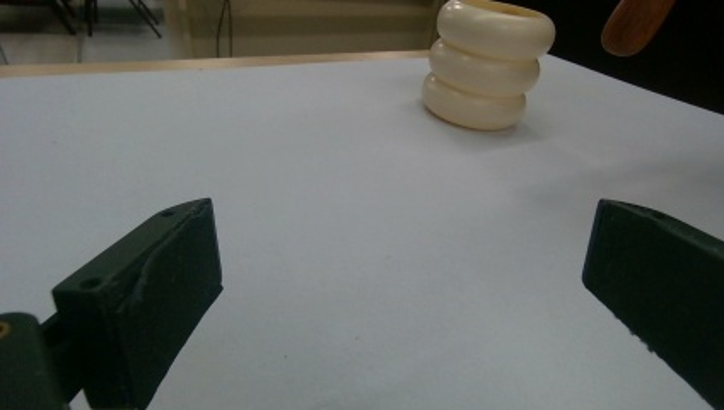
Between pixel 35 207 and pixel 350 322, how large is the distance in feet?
0.595

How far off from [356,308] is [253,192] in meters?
0.106

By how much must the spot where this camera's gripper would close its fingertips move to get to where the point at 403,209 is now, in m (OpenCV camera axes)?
(0.017, -0.005, 0.126)

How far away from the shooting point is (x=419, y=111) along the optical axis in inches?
14.64

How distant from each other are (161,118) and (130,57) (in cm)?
258.3

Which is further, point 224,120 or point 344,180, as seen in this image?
point 224,120

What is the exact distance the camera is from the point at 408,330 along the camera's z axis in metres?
0.167

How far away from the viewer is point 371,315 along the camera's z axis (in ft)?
0.562

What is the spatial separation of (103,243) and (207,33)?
1445 mm

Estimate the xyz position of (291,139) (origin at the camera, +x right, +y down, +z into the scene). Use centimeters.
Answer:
(-5.6, -5.2, 29.4)

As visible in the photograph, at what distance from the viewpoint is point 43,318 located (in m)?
0.147

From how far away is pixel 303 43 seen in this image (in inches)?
59.88

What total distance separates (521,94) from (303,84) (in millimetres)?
219

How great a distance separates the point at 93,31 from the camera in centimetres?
267.5

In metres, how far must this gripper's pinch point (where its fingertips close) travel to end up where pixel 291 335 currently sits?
0.077

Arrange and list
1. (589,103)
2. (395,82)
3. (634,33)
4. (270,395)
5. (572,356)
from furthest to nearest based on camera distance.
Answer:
(589,103) → (395,82) → (634,33) → (572,356) → (270,395)

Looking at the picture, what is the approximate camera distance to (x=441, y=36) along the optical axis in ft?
1.084

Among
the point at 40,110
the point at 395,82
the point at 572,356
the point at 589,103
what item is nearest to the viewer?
the point at 572,356

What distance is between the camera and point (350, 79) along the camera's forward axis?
42.5 cm

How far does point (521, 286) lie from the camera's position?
0.198 meters

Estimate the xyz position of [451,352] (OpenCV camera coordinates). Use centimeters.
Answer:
(3.9, 6.4, 16.1)

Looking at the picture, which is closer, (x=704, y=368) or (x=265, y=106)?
(x=704, y=368)

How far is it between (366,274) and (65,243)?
5.88 inches

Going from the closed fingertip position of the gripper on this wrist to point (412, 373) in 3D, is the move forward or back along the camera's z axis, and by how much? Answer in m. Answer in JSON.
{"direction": "forward", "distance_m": 0.038}

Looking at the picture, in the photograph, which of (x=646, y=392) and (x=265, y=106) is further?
(x=265, y=106)

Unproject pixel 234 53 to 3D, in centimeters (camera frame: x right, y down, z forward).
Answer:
(-50.3, -59.8, 145.6)

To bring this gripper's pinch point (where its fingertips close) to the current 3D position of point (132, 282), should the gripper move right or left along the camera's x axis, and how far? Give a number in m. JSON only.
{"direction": "left", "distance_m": 0.048}
